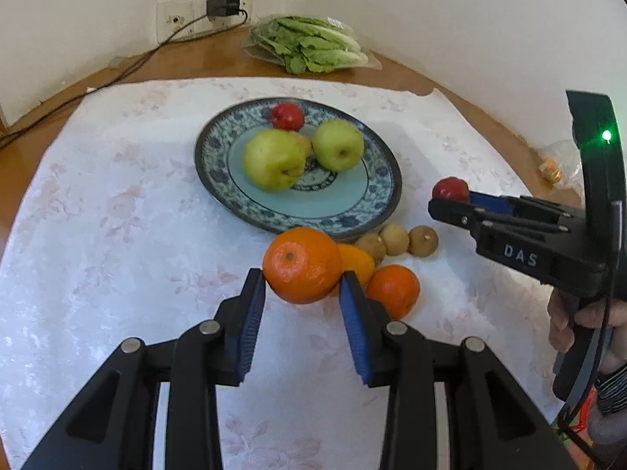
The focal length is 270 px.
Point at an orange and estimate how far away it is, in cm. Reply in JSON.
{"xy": [302, 263], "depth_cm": 10.2}
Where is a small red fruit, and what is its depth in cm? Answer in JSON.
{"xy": [285, 116], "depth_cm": 22.9}
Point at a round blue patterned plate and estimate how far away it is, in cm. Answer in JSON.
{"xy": [343, 204], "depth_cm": 20.5}
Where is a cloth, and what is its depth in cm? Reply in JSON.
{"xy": [121, 246], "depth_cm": 14.9}
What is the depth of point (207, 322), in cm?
7.8
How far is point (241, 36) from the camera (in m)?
0.479
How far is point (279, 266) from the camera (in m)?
0.106
